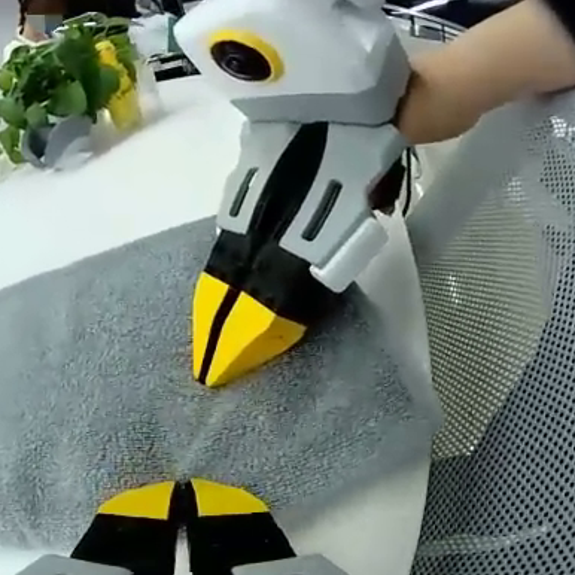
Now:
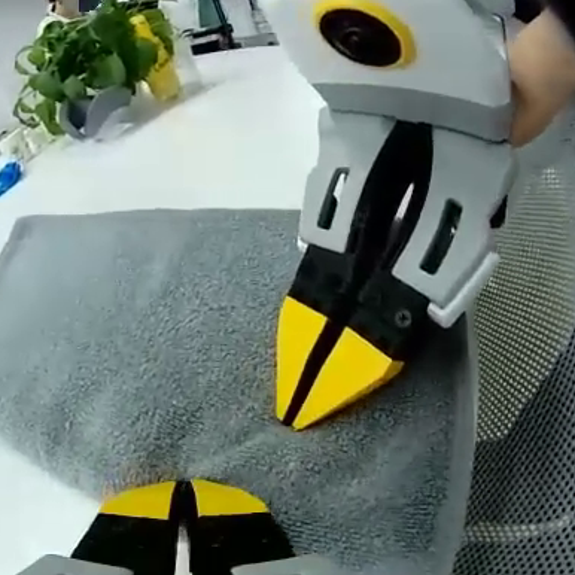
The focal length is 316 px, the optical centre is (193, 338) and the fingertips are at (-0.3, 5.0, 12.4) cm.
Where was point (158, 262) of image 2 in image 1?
[113, 293]
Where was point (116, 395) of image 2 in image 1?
[72, 441]
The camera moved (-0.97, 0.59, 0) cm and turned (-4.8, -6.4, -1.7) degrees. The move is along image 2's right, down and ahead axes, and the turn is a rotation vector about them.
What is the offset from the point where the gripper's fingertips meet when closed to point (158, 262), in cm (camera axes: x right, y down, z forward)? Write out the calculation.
In image 1: (113, 293)
Lens distortion: too large to triangulate
Depth by eye ≈ 19.3 cm
Right of the camera = (x - centre x) × depth / focal length = (158 - 193) × 19.3 / 316 = -2.1 cm
Down from the camera = (y - centre y) × depth / focal length = (262 - 338) × 19.3 / 316 = -4.6 cm
Offset = (right, down, depth) - fingertips = (-2.1, -4.6, 19.3) - (-0.3, 5.0, 12.4) = (-1.8, -9.6, 6.9) cm
Between the fingers? no
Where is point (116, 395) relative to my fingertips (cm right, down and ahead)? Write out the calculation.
In image 1: (72, 441)
Lens distortion: too large to triangulate
Depth by eye ≈ 14.8 cm
Right of the camera = (x - centre x) × depth / focal length = (116 - 193) × 14.8 / 316 = -3.6 cm
Down from the camera = (y - centre y) × depth / focal length = (395 - 338) × 14.8 / 316 = 2.7 cm
Offset = (right, down, depth) - fingertips = (-3.6, 2.7, 14.8) - (-0.3, 5.0, 12.4) = (-3.3, -2.3, 2.4) cm
Between the fingers? no
